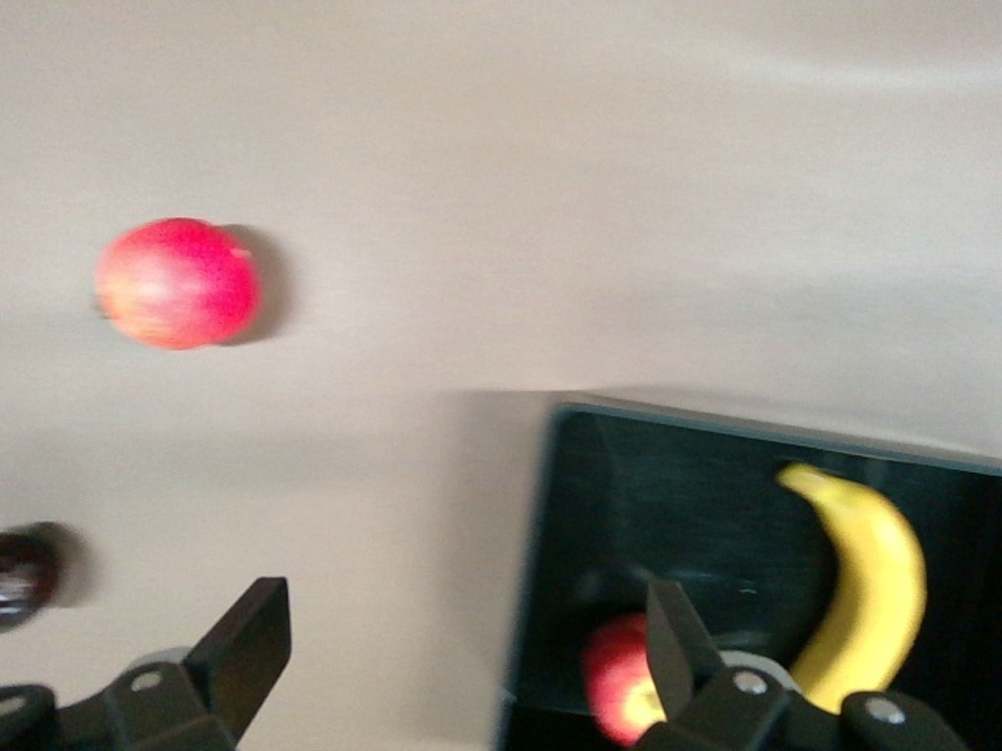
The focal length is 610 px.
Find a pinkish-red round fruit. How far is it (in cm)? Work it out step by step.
Position in the image: (179, 288)
Edge pixels: (178, 218), (178, 348)
Size in pixels = 348 − 218 = 130 px
Actual size ≈ 7.1 cm
Distance from the camera = focal length × actual size / size in pixels = 610 × 7.1 / 130 = 33.3 cm
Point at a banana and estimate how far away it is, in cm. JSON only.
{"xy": [857, 650], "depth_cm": 36.7}
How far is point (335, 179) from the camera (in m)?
0.373
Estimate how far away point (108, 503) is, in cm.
40.6
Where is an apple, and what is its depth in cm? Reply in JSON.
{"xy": [620, 692], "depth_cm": 34.5}
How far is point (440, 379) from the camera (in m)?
0.390
